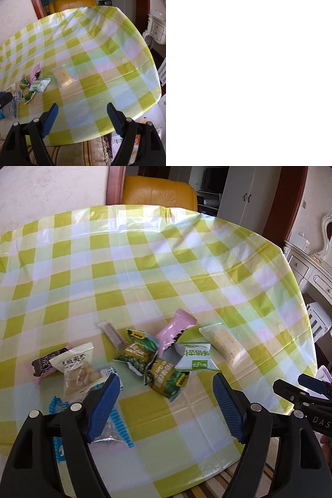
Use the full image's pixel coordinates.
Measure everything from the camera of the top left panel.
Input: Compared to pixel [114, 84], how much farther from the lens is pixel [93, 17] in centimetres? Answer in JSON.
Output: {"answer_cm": 10.1}
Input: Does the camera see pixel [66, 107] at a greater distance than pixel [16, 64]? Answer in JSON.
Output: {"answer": false}
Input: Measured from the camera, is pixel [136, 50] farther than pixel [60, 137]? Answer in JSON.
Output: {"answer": true}
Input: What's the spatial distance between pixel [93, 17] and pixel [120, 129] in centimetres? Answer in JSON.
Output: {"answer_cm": 43.6}
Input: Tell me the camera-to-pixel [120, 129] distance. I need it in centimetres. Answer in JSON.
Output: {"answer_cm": 6.2}
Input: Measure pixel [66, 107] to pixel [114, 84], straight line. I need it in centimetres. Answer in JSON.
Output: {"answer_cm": 12.8}
